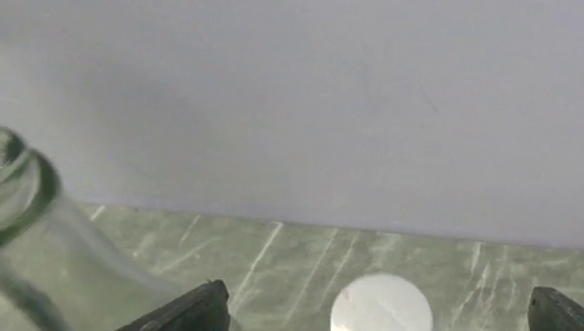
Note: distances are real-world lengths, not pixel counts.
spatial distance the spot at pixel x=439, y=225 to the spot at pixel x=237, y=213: 6.5 inches
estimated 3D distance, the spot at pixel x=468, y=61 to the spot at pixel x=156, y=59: 7.4 inches
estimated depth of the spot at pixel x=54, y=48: 15.7 inches
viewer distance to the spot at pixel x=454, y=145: 15.2 inches
